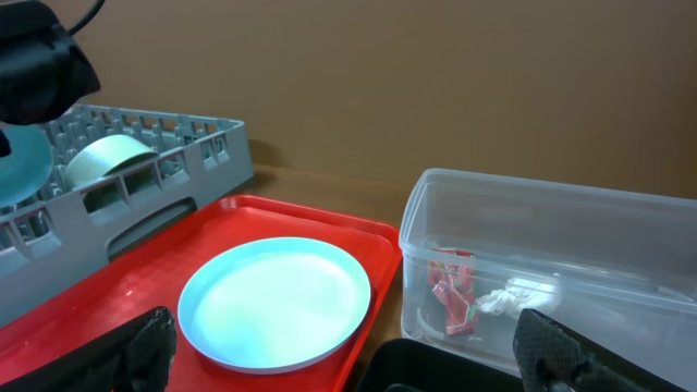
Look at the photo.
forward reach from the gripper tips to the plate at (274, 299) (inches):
8.3
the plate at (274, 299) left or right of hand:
left
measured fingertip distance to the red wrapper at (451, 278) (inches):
7.9
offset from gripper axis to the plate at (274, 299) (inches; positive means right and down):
-2.9, 6.9
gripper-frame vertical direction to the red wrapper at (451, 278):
down
